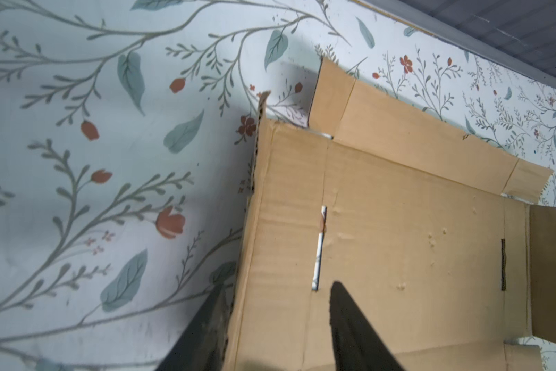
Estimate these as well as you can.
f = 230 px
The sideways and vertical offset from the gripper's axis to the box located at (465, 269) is 0.208 m right and 0.123 m down.
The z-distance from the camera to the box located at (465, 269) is 0.255 m.
